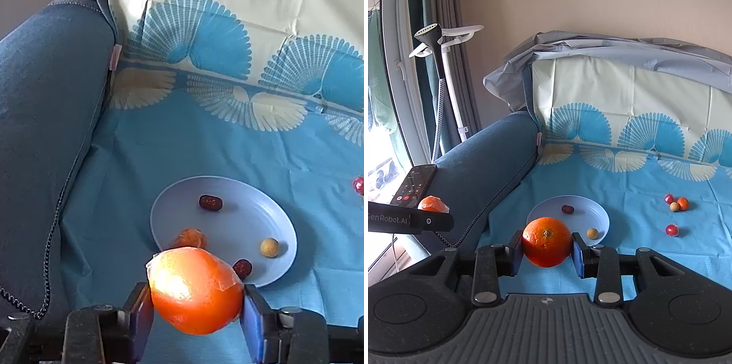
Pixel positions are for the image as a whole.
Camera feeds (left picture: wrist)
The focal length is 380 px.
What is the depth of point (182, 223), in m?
0.514
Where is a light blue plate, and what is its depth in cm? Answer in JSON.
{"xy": [250, 218], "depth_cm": 55.3}
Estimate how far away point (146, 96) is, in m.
0.761
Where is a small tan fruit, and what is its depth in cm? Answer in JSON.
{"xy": [269, 248], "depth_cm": 49.6}
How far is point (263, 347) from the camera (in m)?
0.102
